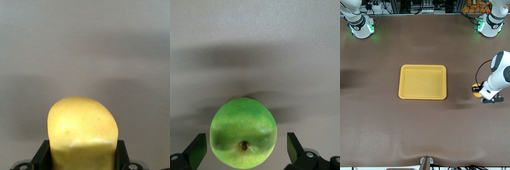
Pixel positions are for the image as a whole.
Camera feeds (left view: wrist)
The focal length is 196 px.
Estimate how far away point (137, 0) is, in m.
0.218
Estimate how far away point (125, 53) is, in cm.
23.5
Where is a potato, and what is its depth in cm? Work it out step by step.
Position in the image: (81, 136)
Edges: (51, 150), (115, 150)
Size in the image = 115 - 51 = 64 px
Physical size ≈ 4.4 cm
Distance from the camera = focal length · physical size / size in the image = 196 · 4.4 / 64 = 13.5 cm
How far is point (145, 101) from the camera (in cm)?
25.5
